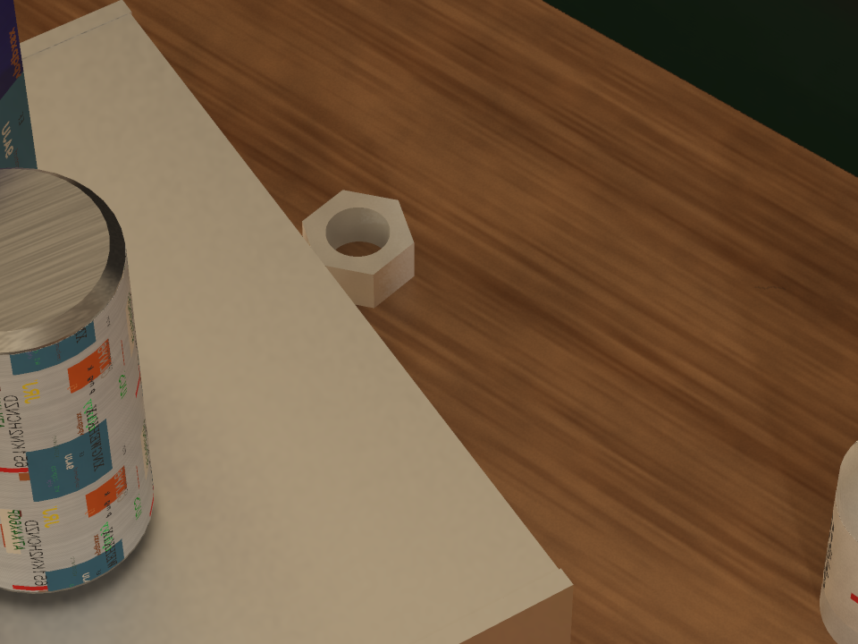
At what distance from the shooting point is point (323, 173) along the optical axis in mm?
1332

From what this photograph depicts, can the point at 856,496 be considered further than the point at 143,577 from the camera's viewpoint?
Yes

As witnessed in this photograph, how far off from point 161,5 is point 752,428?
0.32 meters

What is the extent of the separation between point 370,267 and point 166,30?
169mm

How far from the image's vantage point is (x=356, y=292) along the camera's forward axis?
128.3cm

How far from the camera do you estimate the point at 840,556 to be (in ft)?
3.80

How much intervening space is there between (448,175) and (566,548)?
185 millimetres

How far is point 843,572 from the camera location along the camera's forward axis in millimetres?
1161

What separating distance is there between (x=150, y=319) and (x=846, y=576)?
0.885 feet

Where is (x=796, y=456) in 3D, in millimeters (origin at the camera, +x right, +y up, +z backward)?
(136, -50, -1243)

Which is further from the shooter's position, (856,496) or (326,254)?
(326,254)

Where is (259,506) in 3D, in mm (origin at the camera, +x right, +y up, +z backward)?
(-51, -56, -1009)

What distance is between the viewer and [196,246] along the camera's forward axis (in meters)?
1.07

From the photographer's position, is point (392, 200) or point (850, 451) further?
point (392, 200)

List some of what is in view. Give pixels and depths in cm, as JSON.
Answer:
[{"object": "nut", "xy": [365, 226], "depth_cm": 130.2}]

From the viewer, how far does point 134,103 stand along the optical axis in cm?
111.2

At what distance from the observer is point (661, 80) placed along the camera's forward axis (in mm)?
1362

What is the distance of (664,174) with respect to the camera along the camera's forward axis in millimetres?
1331
